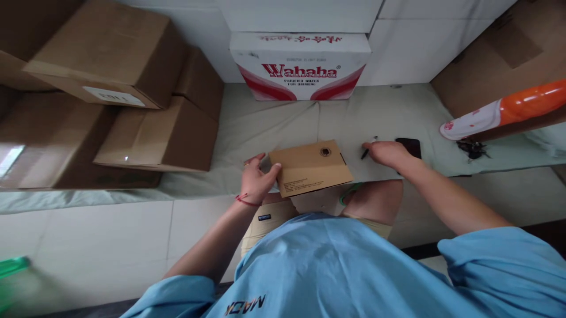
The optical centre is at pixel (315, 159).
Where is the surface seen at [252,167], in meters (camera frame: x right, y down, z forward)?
(-0.138, 0.024, 0.305)

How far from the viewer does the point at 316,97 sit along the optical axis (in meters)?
0.488

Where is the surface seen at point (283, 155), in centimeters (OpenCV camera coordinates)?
(-8.5, -1.3, 37.3)

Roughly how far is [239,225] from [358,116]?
53.1cm

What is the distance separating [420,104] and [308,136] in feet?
1.588

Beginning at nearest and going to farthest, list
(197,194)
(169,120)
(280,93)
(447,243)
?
(447,243) < (169,120) < (197,194) < (280,93)

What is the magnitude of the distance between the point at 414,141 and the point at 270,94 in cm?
52.9

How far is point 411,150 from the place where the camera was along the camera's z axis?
47.0 centimetres

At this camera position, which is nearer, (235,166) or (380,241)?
(380,241)

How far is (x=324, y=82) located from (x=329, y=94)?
0.208 ft

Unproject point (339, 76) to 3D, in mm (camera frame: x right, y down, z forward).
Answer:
(68, -316, 405)

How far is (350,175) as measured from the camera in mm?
363

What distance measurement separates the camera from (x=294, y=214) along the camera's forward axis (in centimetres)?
51.2

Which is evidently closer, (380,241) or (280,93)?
(380,241)

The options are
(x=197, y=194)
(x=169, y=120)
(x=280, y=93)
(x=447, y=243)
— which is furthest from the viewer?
(x=280, y=93)

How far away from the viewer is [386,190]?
0.439m

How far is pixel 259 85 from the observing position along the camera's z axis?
1.362 feet

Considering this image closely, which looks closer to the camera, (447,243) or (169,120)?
(447,243)

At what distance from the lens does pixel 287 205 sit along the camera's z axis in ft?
1.678

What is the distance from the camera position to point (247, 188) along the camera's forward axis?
276mm

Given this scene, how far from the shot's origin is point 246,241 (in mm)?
418

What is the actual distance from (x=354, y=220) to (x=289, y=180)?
0.240 metres

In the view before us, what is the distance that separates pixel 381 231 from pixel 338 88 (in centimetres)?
63.5
